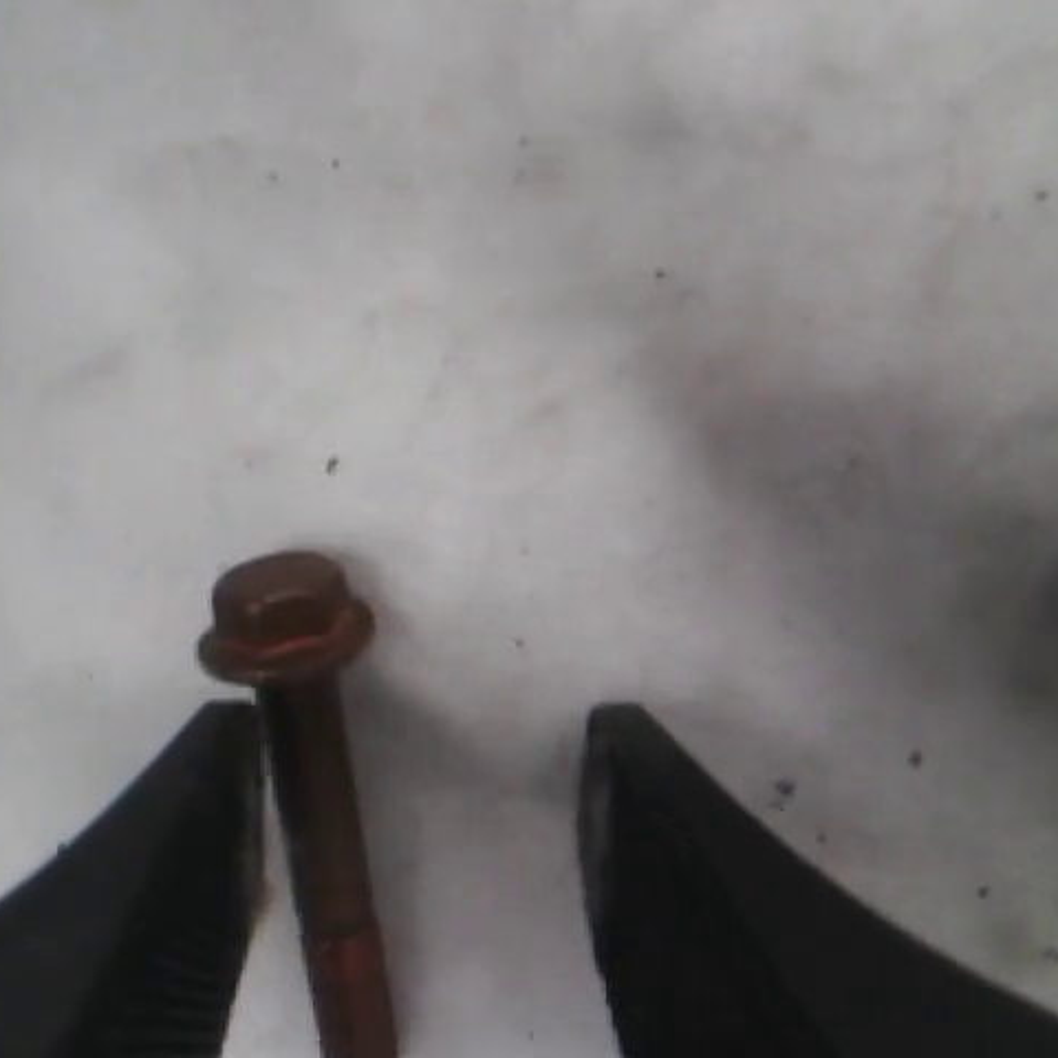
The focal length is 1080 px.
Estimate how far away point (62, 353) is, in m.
0.135
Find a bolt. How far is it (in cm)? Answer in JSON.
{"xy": [300, 730], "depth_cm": 12.5}
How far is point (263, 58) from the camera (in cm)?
12.1
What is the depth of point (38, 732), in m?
0.150
